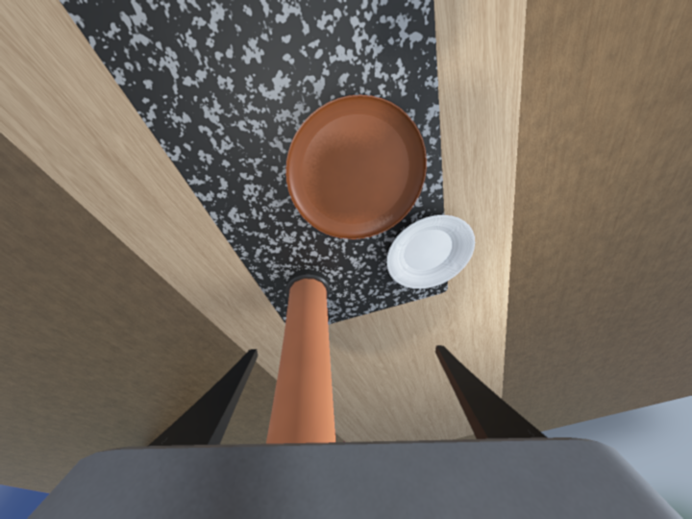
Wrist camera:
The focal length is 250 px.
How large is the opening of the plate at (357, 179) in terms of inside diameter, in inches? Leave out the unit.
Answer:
8
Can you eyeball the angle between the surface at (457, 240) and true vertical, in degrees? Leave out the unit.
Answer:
66
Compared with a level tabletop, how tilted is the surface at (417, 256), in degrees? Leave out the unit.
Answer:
0
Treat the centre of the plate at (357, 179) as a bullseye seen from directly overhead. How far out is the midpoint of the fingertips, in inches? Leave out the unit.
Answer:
2
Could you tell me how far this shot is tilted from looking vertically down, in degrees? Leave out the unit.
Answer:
36
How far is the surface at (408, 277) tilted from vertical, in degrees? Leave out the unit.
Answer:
65
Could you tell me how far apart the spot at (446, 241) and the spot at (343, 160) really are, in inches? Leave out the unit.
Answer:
10
